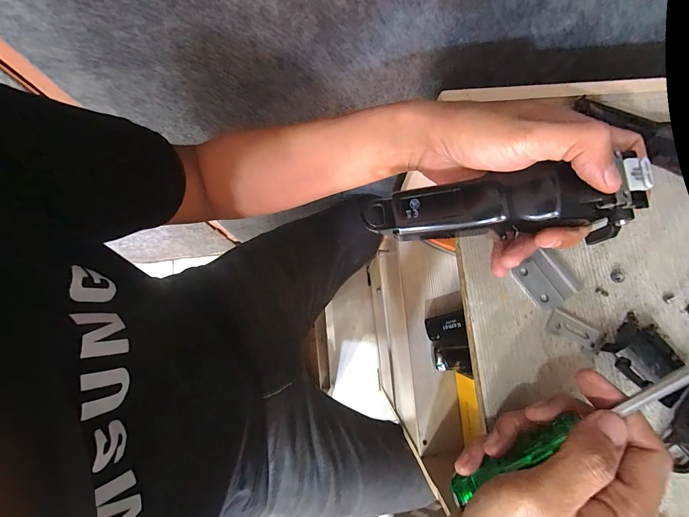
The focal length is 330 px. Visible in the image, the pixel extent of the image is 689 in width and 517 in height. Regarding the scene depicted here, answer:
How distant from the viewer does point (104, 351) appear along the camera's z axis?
0.224m

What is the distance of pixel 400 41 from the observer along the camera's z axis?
337mm

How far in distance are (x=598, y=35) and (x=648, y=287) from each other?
0.949 feet

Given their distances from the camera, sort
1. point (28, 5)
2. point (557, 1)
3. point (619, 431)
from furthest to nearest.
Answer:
point (557, 1)
point (28, 5)
point (619, 431)

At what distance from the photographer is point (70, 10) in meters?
0.279

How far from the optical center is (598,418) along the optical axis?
17.6 cm

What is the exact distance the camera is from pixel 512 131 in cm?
19.0

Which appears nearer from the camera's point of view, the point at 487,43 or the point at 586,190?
the point at 586,190

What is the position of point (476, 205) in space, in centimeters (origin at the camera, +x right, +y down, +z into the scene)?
(9.6, -3.9, 23.7)

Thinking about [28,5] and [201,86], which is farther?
[201,86]

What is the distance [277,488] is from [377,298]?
2.264 feet

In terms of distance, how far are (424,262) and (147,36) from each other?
0.437 metres

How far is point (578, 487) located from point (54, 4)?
0.495 m

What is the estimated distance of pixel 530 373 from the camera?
9.34 inches

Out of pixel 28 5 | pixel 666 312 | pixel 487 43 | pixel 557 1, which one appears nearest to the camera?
pixel 666 312

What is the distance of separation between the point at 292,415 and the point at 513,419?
14.73 inches

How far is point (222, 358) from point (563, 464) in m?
0.367

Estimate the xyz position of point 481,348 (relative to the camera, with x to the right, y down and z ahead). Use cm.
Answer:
(10.2, 6.7, 24.2)

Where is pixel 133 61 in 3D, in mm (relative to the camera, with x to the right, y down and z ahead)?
(-217, -202, 333)

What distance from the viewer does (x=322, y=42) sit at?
0.331m

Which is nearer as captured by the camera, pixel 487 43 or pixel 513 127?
pixel 513 127

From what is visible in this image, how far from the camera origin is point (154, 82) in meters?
0.362

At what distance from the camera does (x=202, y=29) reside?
30.3 centimetres
